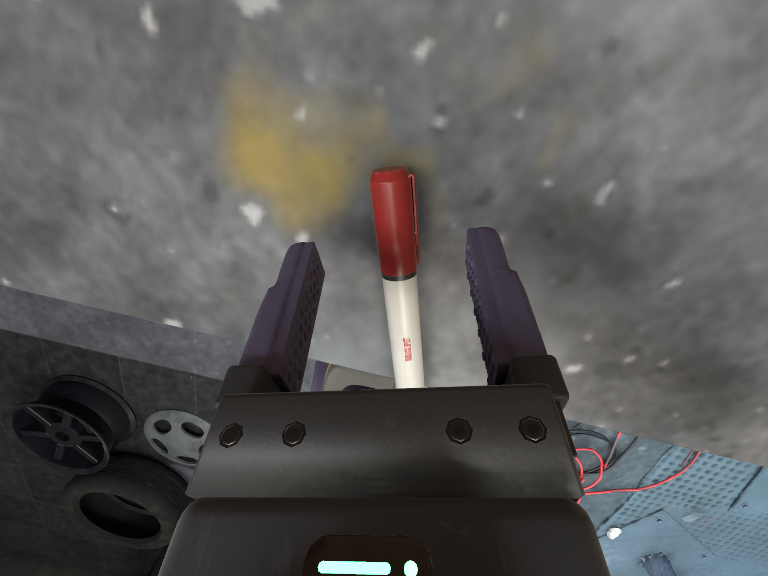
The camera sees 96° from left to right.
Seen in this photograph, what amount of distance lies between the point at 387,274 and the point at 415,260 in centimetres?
1.5

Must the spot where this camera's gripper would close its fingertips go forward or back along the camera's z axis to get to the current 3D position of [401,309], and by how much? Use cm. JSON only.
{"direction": "forward", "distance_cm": 3.8}

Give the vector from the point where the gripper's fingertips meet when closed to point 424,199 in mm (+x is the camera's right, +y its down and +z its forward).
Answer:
(16, -28, 30)

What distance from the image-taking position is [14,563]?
6.983 feet

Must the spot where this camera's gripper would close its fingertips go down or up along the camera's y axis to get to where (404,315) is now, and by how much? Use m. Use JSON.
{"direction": "down", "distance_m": 0.027}

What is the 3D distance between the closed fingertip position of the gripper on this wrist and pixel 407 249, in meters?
0.026

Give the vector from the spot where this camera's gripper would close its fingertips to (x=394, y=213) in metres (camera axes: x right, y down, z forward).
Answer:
(0.002, -0.018, 0.016)

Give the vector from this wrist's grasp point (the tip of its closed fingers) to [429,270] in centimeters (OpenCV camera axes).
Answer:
(2.1, 0.5, 4.6)

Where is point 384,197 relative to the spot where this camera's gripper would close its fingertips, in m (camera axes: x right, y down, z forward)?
(-0.003, -0.024, 0.013)

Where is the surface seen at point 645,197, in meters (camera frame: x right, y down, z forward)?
(0.116, -0.040, 0.152)

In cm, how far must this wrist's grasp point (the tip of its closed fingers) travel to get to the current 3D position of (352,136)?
5.9

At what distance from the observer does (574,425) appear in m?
1.315

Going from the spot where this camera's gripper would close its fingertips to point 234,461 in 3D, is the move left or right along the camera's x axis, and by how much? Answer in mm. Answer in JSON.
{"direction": "left", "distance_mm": 31}

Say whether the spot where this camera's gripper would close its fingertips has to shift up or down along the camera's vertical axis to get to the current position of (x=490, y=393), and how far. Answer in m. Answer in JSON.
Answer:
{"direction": "down", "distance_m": 0.034}

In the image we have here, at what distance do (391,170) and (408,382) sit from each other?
112 mm

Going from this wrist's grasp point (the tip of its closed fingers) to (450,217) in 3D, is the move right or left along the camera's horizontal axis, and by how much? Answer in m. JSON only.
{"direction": "right", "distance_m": 0.029}

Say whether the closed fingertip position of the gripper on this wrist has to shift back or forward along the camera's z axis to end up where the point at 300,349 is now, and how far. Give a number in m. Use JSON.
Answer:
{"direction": "back", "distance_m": 0.024}

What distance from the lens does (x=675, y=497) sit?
1.457 meters

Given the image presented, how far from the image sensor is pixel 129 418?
146.5 centimetres

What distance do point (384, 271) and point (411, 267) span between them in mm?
13
